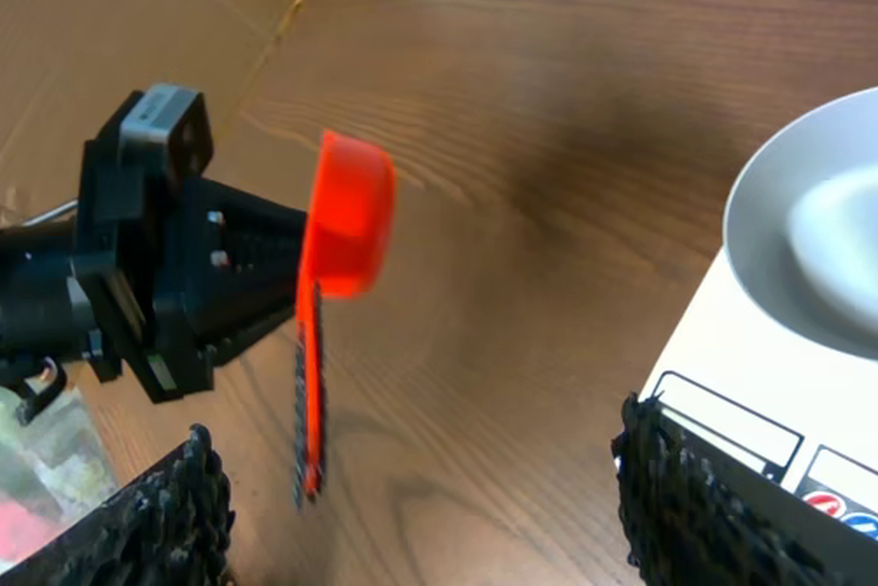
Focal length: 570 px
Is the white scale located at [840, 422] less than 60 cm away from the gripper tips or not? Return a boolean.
true
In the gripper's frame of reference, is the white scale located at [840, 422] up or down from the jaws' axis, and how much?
down 9.4 cm
